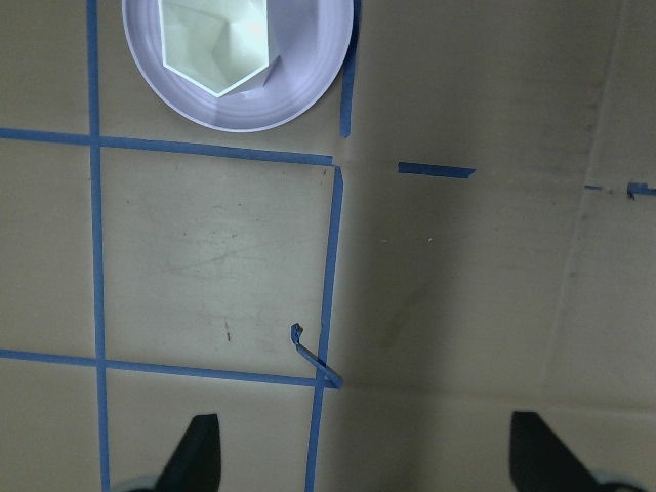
Projected onto the approach axis, the distance from the fingertips to the plate at column 313, row 28 comes to 29.1 cm.
The in-plane displacement between the gripper axis and the plate at column 313, row 28 amounts to 2.8 cm left and 22.6 cm up.
